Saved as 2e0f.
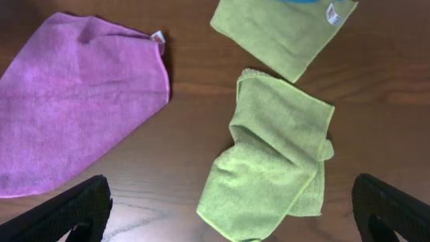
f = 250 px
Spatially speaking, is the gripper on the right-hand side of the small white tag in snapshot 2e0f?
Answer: No.
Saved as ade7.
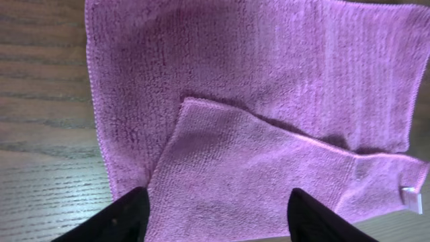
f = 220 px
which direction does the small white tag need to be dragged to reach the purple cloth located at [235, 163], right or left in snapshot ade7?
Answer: Left.
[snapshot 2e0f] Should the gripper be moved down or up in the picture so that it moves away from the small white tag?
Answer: Down.
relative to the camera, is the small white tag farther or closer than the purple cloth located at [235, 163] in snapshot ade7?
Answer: Farther.
